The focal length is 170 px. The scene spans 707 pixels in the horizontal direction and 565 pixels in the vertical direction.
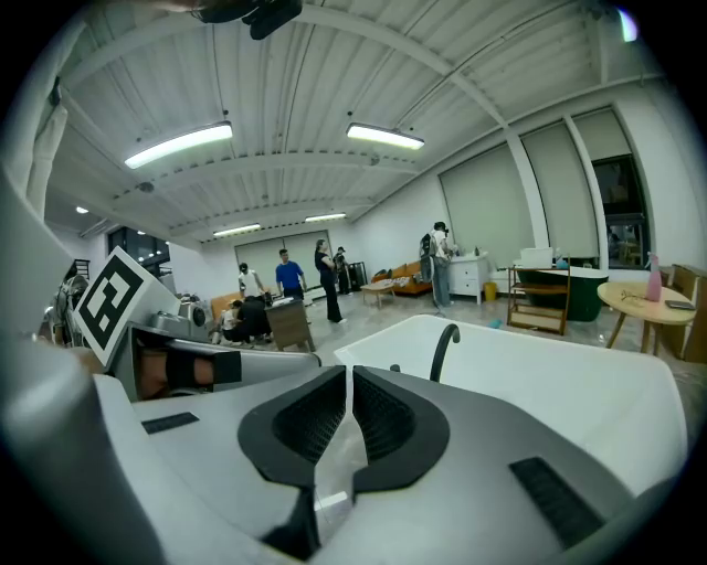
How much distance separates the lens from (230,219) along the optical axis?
3.19 metres

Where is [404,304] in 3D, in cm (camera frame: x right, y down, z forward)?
(105.1, 41.7, 324.0)

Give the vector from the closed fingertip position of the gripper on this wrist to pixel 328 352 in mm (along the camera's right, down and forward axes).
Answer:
(-295, 837, 1931)

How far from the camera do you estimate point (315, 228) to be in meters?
5.39

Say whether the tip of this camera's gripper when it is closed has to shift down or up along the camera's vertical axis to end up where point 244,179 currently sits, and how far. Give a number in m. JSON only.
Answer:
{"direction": "up", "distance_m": 1.767}

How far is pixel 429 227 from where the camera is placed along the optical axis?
3418 millimetres

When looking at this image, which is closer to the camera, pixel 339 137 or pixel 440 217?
pixel 339 137

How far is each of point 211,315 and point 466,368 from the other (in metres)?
6.15

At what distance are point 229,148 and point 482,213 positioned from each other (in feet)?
12.94

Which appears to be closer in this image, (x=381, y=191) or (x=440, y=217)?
(x=440, y=217)

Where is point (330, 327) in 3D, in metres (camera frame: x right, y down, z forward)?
(-0.381, 0.785, 2.904)

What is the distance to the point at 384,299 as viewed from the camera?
3884 mm

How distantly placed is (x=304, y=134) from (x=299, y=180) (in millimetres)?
1210

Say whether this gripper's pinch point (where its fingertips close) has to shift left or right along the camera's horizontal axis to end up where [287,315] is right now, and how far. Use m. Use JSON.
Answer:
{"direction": "left", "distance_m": 0.771}

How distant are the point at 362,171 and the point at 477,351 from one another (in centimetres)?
345.1

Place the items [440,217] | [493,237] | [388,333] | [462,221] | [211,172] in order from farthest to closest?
[440,217] → [462,221] → [493,237] → [211,172] → [388,333]

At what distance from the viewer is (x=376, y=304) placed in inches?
146.38

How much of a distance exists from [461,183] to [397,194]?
5.645 feet

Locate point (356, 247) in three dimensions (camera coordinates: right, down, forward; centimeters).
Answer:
(14.1, -126.2, 584.3)

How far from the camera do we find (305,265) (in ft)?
17.88

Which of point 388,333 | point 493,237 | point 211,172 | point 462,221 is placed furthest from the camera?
point 462,221

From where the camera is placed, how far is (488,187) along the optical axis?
6.947 ft

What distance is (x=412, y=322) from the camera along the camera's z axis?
115.1 centimetres

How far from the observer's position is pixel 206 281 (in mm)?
4250

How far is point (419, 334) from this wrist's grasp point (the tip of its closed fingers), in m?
1.18

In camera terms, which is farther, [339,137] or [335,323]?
[335,323]

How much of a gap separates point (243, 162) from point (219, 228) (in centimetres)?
282.5
